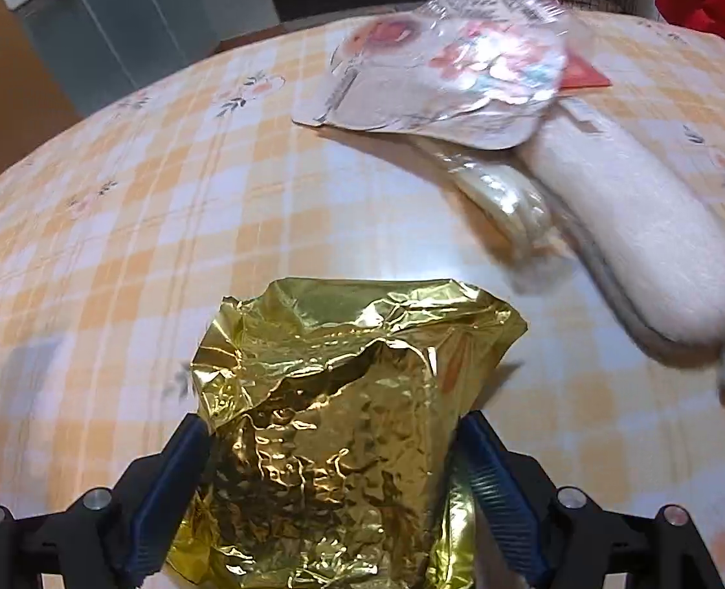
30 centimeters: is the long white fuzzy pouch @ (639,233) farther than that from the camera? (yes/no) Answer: No
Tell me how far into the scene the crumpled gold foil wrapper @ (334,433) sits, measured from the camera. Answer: 9.8 centimeters.
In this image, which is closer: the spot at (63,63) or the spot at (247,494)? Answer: The spot at (247,494), I think.
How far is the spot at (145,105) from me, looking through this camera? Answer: The spot at (145,105) sits about 34.3 centimeters away.
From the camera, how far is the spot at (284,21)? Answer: 152.1 centimeters from the camera.
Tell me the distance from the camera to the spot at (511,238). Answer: I'd say 15.9 centimeters.
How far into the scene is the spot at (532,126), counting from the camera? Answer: It's 16.9 centimeters away.
